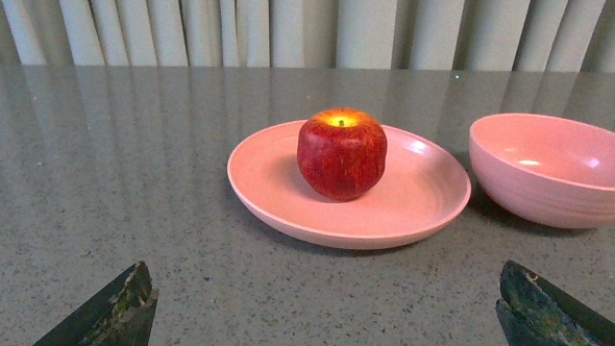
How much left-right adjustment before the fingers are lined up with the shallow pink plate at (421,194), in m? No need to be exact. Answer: 0.11 m right.
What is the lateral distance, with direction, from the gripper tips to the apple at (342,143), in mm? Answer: 36 mm right.
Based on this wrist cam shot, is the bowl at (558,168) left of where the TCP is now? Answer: No.
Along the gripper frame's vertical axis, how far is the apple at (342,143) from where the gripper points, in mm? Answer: 58 mm down.
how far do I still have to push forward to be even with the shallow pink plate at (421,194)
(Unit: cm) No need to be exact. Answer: 22 cm.
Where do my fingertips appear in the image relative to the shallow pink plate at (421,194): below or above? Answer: Below.
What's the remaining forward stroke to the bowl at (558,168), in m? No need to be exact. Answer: 0.25 m.
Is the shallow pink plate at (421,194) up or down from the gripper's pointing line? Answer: Down.
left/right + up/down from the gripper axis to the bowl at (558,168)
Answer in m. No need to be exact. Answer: 0.24 m right, then 0.11 m down.
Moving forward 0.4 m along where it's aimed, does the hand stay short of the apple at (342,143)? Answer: No.
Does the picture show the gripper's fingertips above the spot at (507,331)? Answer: Yes.
